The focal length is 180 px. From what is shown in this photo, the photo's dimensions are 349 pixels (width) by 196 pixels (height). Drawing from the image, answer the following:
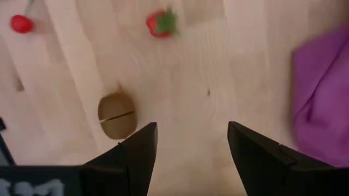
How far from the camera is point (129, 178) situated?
6.0 cm

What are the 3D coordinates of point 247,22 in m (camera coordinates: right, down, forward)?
(0.088, -0.094, 0.214)

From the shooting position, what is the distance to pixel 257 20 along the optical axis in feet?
0.696

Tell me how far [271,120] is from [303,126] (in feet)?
0.123

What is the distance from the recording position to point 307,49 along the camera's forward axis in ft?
0.669

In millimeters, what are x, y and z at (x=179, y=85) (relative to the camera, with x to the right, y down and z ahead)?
(6, -19, 250)

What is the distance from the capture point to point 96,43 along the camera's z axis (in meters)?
0.249

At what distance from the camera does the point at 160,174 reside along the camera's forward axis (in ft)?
0.984

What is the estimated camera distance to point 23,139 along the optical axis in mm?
323

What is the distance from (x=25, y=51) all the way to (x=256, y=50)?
0.336m

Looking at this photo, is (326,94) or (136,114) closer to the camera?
(326,94)

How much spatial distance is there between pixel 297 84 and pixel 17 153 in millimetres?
485

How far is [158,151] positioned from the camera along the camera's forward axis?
11.33 inches

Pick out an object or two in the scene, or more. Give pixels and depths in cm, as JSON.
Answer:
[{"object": "strawberry", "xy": [159, 23], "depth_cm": 20.6}]

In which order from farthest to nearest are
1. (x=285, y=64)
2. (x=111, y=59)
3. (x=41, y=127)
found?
(x=41, y=127) → (x=111, y=59) → (x=285, y=64)

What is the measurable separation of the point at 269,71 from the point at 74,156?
346 mm

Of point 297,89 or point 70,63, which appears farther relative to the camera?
point 70,63

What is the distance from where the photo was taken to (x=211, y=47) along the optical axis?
229 millimetres
